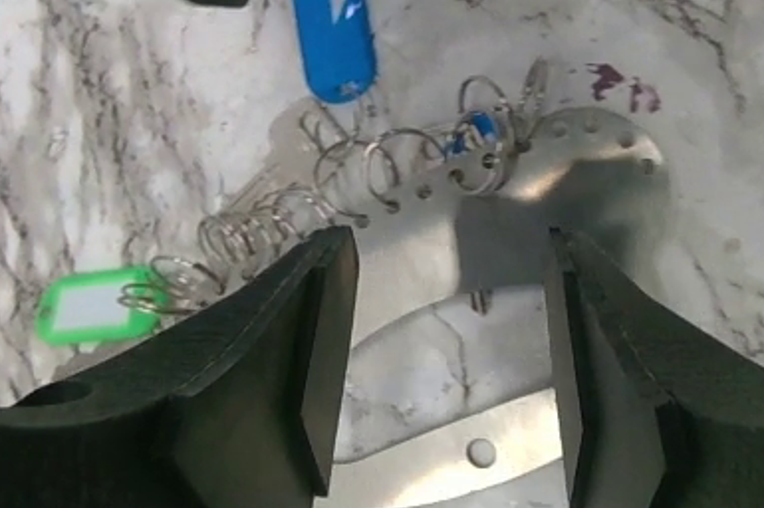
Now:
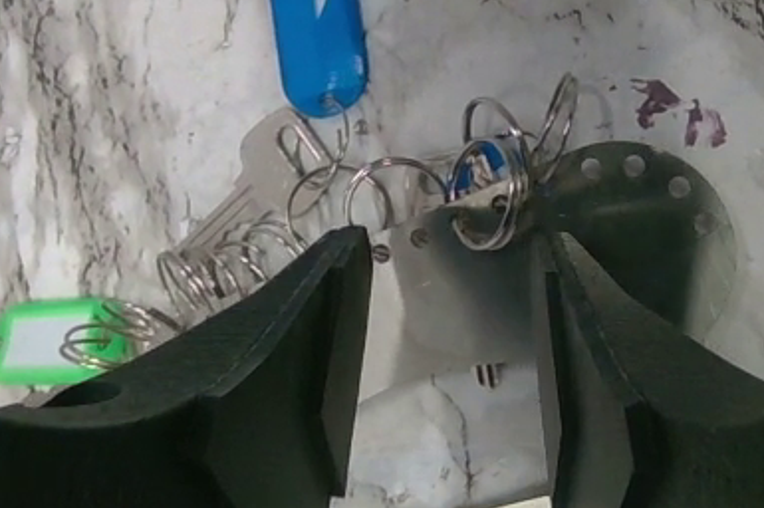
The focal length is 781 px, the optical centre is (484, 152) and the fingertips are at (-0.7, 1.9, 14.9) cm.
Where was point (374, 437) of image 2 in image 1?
[384, 363]
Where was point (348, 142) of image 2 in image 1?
[361, 122]
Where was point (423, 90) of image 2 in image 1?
[422, 79]
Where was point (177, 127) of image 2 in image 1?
[211, 119]
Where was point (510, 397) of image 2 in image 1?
[499, 319]
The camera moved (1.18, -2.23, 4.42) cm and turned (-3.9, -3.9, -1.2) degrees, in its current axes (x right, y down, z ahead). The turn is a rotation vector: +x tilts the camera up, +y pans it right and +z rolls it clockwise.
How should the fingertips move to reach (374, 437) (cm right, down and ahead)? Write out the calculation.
In image 1: (384, 363)
Lens distortion: small
Without the rotation = (384, 363) rotated by (3.9, 3.9, 1.2) degrees = (435, 304)
Parallax in y = 304 - 437 = -133 px
Pixels from centre = 304 - 152 = 152 px
Depth = (focal length · move down - pixels from centre · move ahead) / parallax = (781 · (-2.23) - 152 · 4.42) / (-133) = (-1741.63 - 671.84) / (-133) = -2413.47 / (-133) = 18.1 cm
Right of the camera = (x - centre x) · depth / focal length = (374 - 484) · 18.1 / 781 = -2.5 cm
Down from the camera = (y - centre y) · depth / focal length = (437 - 152) · 18.1 / 781 = 6.6 cm
From the fingertips = (right, down, depth) - fingertips = (-2.5, 6.6, 18.1) - (-0.7, 1.9, 14.9) = (-1.8, 4.7, 3.2) cm
If I closed now, would that point be between the fingertips? no
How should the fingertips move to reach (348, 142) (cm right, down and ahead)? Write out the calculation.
In image 1: (361, 122)
Lens distortion: small
Without the rotation = (361, 122) rotated by (3.9, 3.9, 1.2) degrees = (416, 67)
Parallax in y = 67 - 142 = -75 px
Pixels from centre = 67 - 152 = -85 px
Depth = (focal length · move down - pixels from centre · move ahead) / parallax = (781 · (-2.23) - (-85) · 4.42) / (-75) = (-1741.63 - (-375.7)) / (-75) = -1365.93 / (-75) = 18.2 cm
Right of the camera = (x - centre x) · depth / focal length = (348 - 484) · 18.2 / 781 = -3.2 cm
Down from the camera = (y - centre y) · depth / focal length = (142 - 152) · 18.2 / 781 = -0.2 cm
From the fingertips = (right, down, depth) - fingertips = (-3.2, -0.2, 18.2) - (-0.7, 1.9, 14.9) = (-2.5, -2.1, 3.3) cm
If I closed now, would that point be between the fingertips? no
